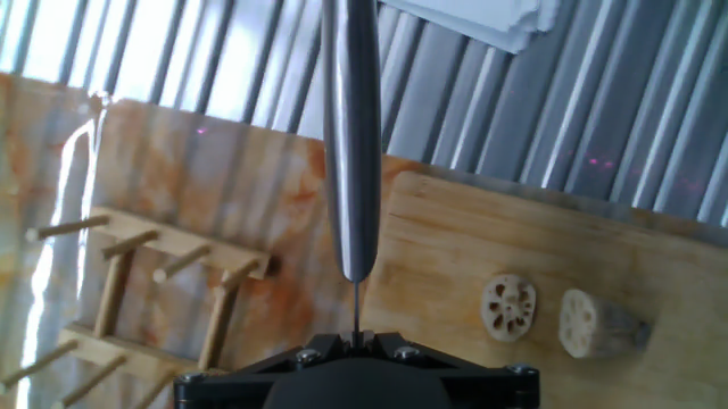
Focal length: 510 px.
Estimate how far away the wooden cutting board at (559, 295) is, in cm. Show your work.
Real size ≈ 13.9 cm
Edges: (541, 371), (579, 213)
Size in the image = sqrt((579 - 541)^2 + (371 - 213)^2) = 163 px
Distance from the camera = focal length * real size / size in the image = 510 * 13.9 / 163 = 43.5 cm
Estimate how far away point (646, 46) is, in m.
0.436
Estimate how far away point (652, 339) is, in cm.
43.8
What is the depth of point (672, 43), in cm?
43.6
